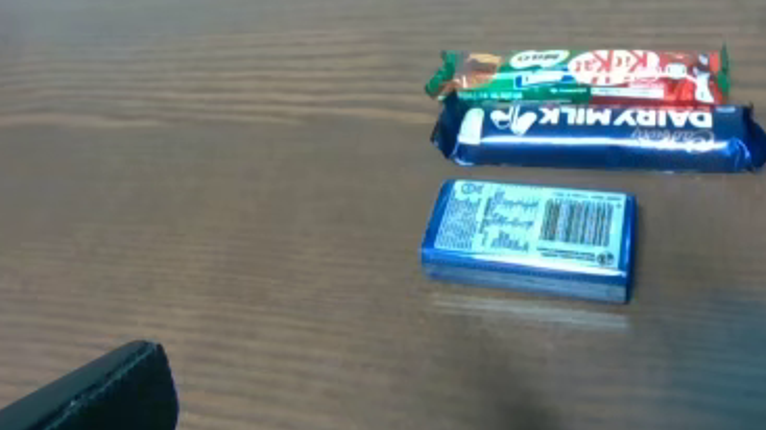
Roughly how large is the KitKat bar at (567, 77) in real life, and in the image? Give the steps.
Actual span ≈ 13.6 cm
Edge pixels: (435, 77), (727, 77)
Apparent span = 727 - 435 = 292 px
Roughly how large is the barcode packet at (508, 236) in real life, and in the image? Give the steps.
Actual span ≈ 7.7 cm
Edge pixels: (426, 228), (631, 249)
Apparent span = sqrt((631 - 426)^2 + (249 - 228)^2) = 206 px
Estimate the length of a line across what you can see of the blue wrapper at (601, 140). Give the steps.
Actual span ≈ 2.7 cm
Edge pixels: (601, 167), (603, 106)
Apparent span = sqrt((603 - 601)^2 + (167 - 106)^2) = 61 px
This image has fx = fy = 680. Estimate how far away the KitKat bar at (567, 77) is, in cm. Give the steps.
Depth = focal length * actual span / apparent span = 680 * 13.6 / 292 = 31.7 cm
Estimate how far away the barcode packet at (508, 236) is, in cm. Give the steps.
Depth = focal length * actual span / apparent span = 680 * 7.7 / 206 = 25.4 cm
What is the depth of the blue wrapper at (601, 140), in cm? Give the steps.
Depth = focal length * actual span / apparent span = 680 * 2.7 / 61 = 30.1 cm
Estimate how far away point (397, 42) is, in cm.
38.3
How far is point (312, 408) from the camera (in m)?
0.240
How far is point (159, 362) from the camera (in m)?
0.094
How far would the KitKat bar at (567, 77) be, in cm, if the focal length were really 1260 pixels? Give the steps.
Depth = focal length * actual span / apparent span = 1260 * 13.6 / 292 = 58.7 cm
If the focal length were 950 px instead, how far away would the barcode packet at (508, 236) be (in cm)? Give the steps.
Depth = focal length * actual span / apparent span = 950 * 7.7 / 206 = 35.5 cm
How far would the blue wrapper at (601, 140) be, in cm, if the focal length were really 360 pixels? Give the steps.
Depth = focal length * actual span / apparent span = 360 * 2.7 / 61 = 15.9 cm
